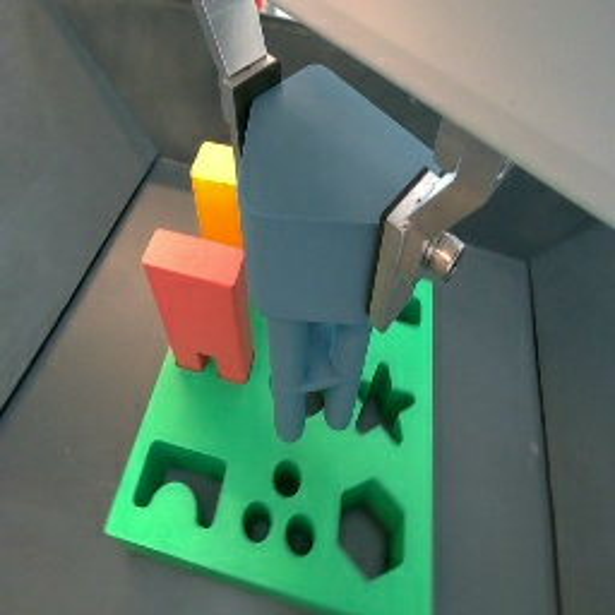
**nearer the camera? the point at [601, 275] or the point at [195, 587]**
The point at [195, 587] is closer.

**What distance is there between the point at [356, 512] and the point at [169, 169]?**
approx 0.398 m

**In terms of distance from the camera, does the point at [356, 512] exceed the point at [39, 248]?**
No.

**Is it the point at [457, 147] or the point at [15, 450] that's closer to the camera?**
The point at [457, 147] is closest.

**Tell me the distance from the viewpoint to the point at [169, 169].**
Approximately 0.503 m.

**Measure the point at [15, 450] to the point at [601, 275], straight line.**
They're about 0.573 m apart.

